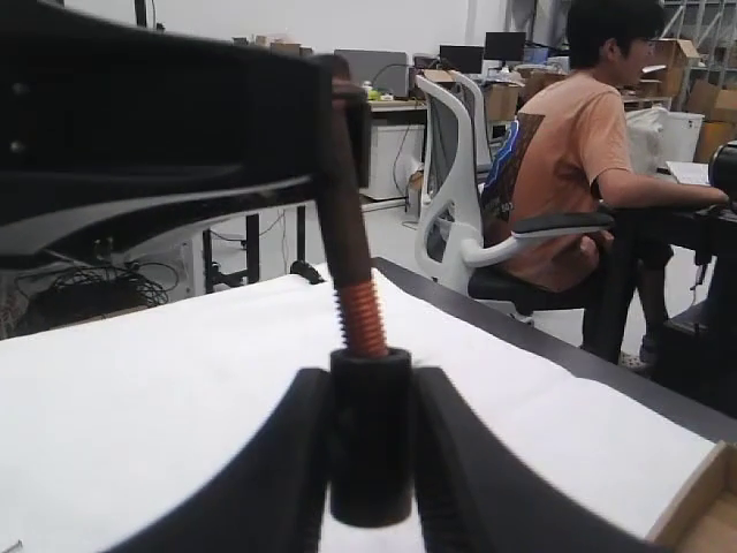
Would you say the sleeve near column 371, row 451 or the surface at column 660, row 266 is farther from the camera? the surface at column 660, row 266
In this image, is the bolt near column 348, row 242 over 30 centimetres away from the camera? no
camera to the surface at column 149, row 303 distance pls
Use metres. 2.024 metres
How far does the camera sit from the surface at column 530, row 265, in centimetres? 158.0 centimetres
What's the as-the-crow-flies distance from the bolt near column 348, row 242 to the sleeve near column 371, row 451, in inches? 1.7 inches
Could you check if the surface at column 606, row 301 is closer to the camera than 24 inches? no
